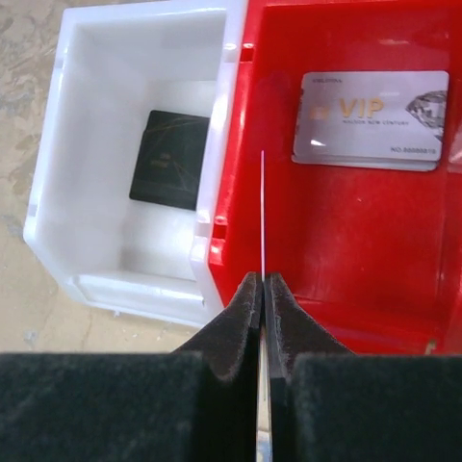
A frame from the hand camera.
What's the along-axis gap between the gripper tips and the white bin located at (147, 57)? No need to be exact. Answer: 17 centimetres
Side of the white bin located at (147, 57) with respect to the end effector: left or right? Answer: left
